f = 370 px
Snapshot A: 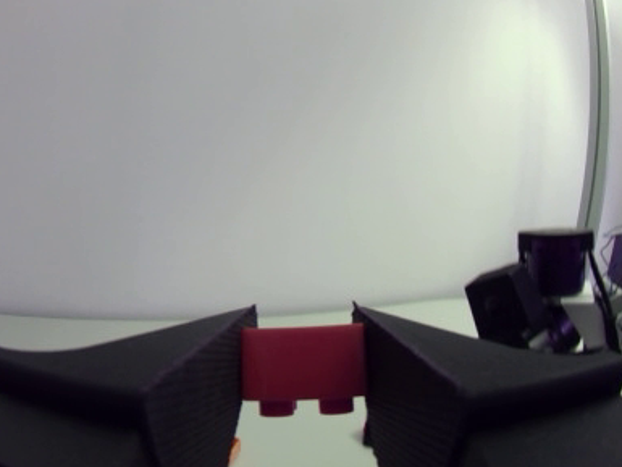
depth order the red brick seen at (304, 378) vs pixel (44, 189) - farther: pixel (44, 189)
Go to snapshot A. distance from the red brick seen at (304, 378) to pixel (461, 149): 34.7 inches
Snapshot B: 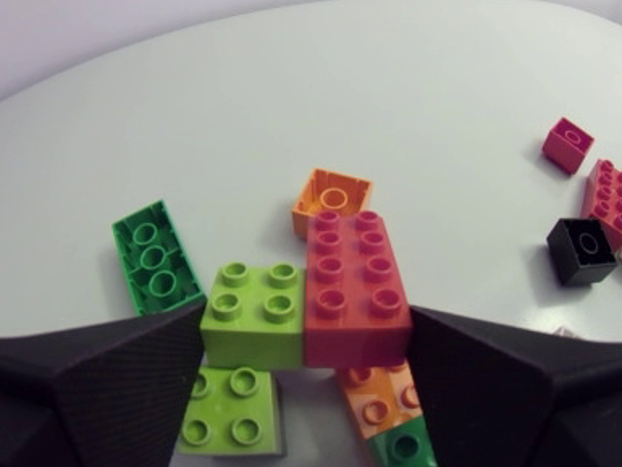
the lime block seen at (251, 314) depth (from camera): 4.7 inches
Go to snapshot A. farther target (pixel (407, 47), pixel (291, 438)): pixel (407, 47)
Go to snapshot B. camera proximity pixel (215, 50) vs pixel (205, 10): pixel (215, 50)
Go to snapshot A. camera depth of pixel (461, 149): 33.2 inches
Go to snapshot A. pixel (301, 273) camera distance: 29.2 inches
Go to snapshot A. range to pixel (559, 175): 41.3 inches
